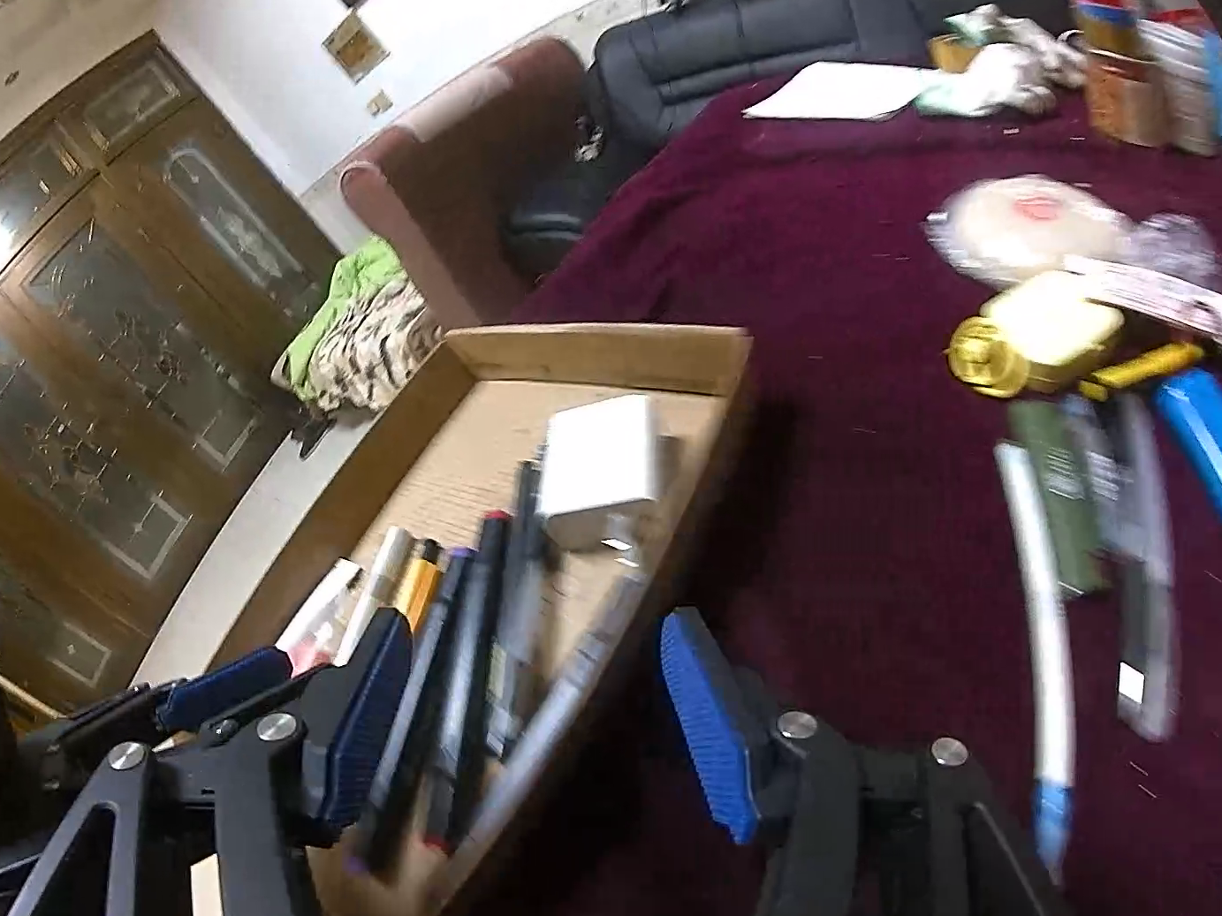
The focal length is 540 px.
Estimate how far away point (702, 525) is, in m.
0.198
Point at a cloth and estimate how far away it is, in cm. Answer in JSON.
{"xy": [856, 557], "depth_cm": 16.7}
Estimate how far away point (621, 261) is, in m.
0.377
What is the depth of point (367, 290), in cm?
206.8
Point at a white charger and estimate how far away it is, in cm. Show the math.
Position in the image: (601, 450)
Endpoints: (598, 402), (598, 546)
Size in the image = 546 - 402 = 144 px
True size ≈ 6.3 cm
Distance = focal length · true size / size in the image = 540 · 6.3 / 144 = 23.6 cm
